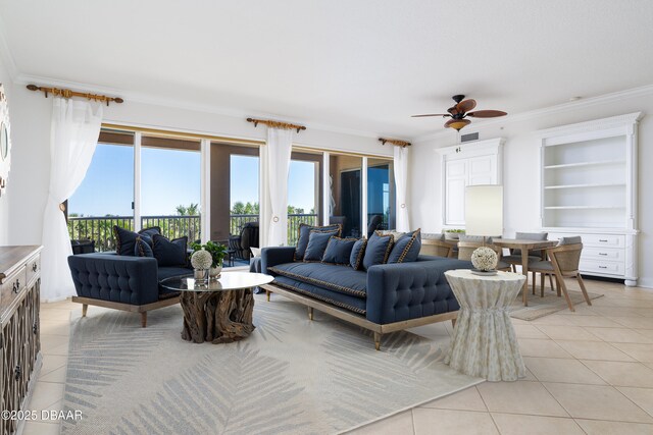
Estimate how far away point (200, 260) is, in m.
3.463
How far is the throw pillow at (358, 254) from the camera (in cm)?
391.0
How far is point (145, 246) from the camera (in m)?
4.023
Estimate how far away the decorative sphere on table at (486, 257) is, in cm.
274.4
